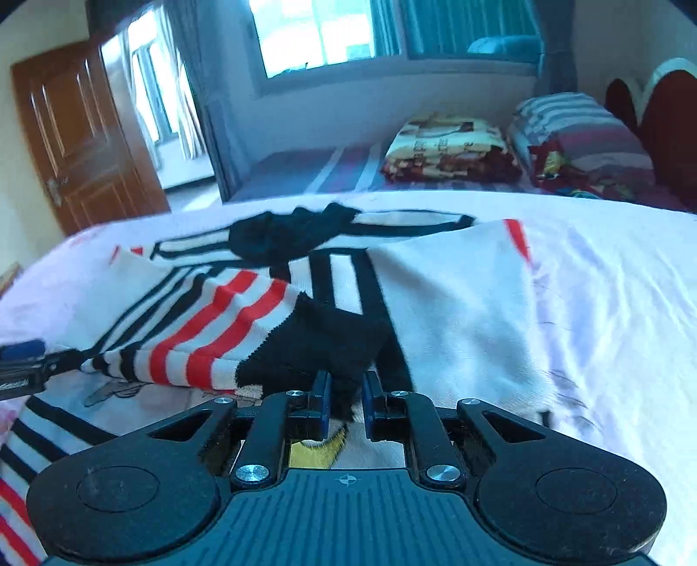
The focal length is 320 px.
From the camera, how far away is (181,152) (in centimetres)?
318.4

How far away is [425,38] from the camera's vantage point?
4.209ft

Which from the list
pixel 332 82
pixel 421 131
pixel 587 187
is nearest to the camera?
pixel 587 187

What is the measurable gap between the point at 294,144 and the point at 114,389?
176.6 centimetres

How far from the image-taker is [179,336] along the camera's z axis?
22.6 centimetres

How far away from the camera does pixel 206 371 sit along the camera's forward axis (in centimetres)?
19.6

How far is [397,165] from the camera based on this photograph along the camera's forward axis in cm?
108.7

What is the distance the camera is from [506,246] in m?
0.255

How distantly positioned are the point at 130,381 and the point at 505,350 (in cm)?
27.5

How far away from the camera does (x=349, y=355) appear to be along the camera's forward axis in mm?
200

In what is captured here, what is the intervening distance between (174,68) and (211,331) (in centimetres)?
400.7

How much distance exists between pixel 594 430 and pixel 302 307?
222 millimetres

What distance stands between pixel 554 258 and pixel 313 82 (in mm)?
1724

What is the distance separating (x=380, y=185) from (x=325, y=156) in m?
0.557

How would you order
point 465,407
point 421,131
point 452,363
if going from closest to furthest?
point 465,407
point 452,363
point 421,131

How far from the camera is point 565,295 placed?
226mm

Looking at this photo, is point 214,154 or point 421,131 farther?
point 214,154

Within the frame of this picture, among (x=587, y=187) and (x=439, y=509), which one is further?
(x=587, y=187)

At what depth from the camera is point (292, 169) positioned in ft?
4.706

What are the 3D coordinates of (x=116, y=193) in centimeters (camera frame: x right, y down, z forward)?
(-165.4, -76.0, 173.5)

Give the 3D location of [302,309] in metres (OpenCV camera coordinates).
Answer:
(-0.036, 0.005, 0.237)

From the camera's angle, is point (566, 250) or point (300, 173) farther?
point (300, 173)

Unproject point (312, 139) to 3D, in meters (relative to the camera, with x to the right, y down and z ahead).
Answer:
(-0.226, -0.914, 1.648)
